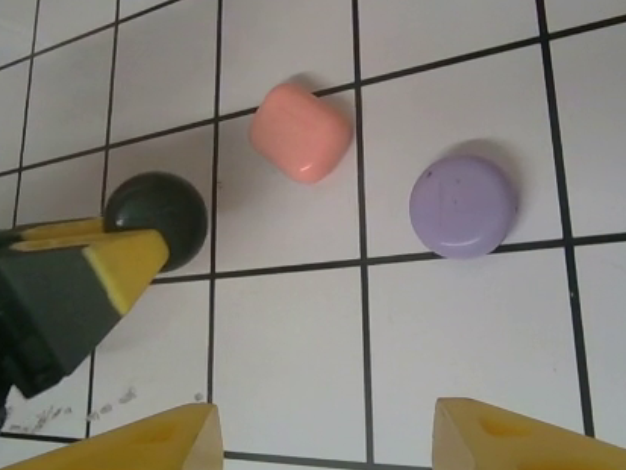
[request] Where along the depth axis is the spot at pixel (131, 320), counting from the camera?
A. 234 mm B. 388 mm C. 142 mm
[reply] B. 388 mm
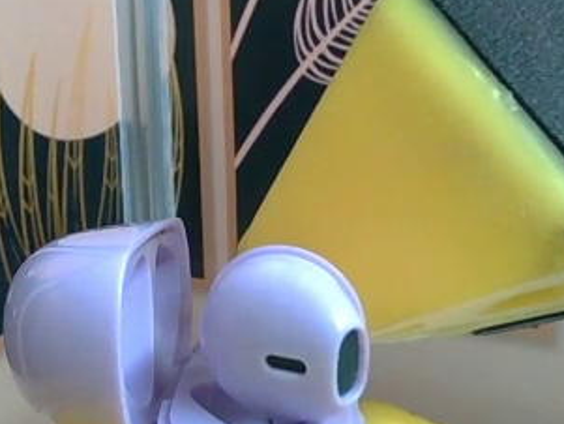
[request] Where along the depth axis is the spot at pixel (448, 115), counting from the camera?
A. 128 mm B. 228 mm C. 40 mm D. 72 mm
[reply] D. 72 mm
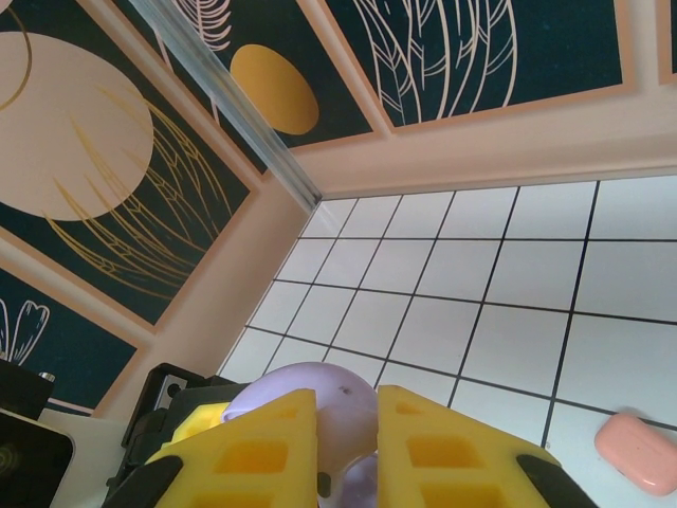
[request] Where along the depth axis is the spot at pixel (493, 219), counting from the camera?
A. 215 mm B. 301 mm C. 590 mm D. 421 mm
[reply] C. 590 mm
